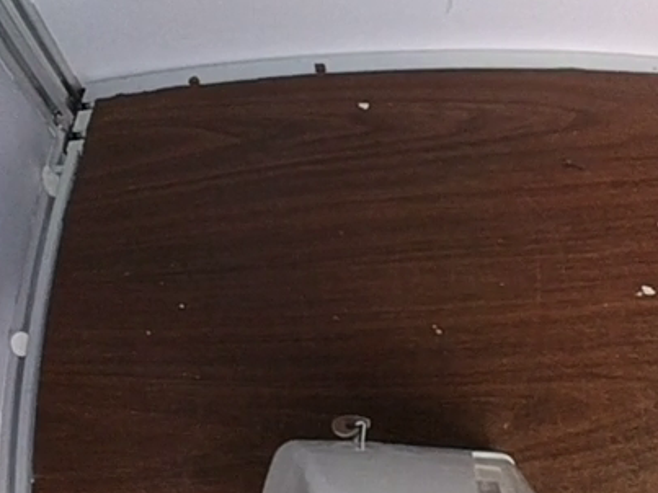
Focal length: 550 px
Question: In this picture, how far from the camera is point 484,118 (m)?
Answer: 0.344 m, roughly.

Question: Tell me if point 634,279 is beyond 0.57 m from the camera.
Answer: no

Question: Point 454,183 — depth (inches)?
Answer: 12.7 in or so.

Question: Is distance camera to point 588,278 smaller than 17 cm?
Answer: no

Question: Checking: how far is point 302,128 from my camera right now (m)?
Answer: It's 0.353 m away.

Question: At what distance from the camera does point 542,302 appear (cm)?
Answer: Looks like 28.5 cm.

